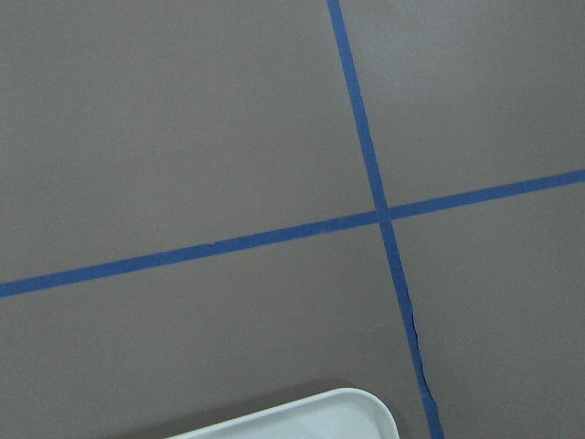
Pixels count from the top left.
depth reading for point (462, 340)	319 millimetres.
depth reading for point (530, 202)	340 millimetres.
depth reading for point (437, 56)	353 millimetres.
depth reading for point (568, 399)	319 millimetres.
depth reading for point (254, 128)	331 millimetres.
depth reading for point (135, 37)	335 millimetres.
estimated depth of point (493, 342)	321 millimetres.
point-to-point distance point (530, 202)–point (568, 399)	152 millimetres.
